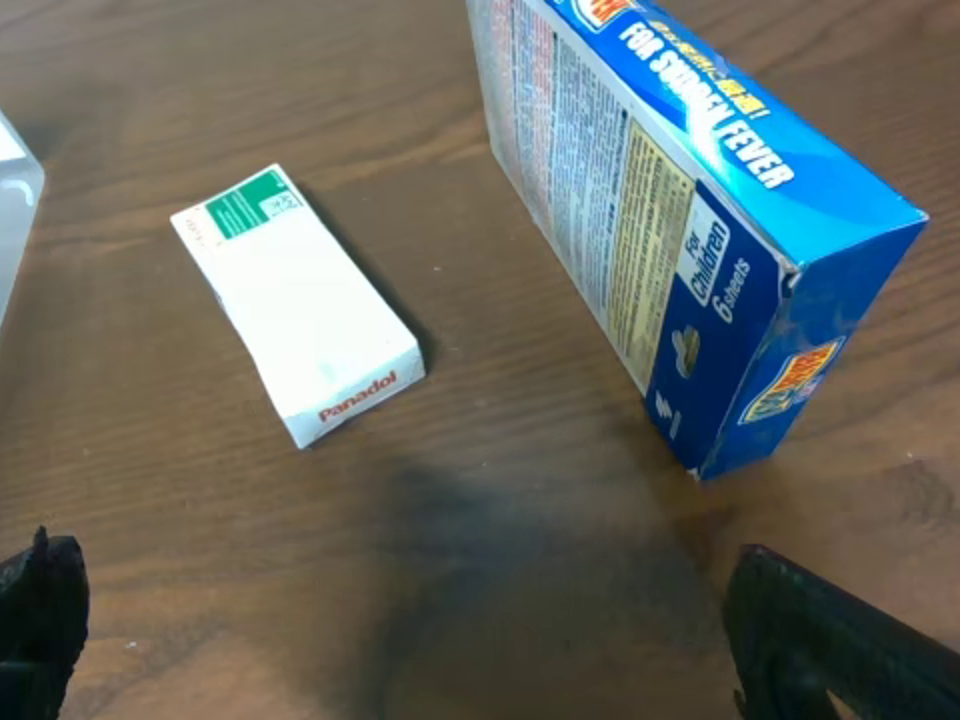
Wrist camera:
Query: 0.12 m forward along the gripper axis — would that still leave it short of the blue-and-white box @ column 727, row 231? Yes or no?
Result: No.
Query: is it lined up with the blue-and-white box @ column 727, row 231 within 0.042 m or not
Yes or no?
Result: No.
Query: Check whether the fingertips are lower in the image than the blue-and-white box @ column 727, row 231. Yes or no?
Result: Yes.
